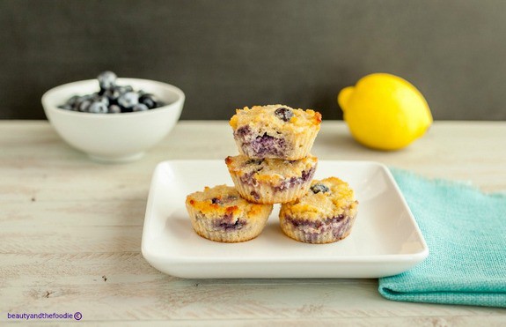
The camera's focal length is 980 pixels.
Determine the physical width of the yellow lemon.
The yellow lemon measures 2.8 inches across.
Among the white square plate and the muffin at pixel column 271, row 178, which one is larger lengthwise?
Regardless of how they appear in the image, the bigger of the white square plate and the muffin at pixel column 271, row 178 is the white square plate.
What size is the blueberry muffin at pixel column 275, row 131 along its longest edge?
The span of the blueberry muffin at pixel column 275, row 131 along its longest direction is 2.5 inches.
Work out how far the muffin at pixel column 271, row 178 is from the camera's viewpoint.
The range from the camera to the muffin at pixel column 271, row 178 is 28.4 inches.
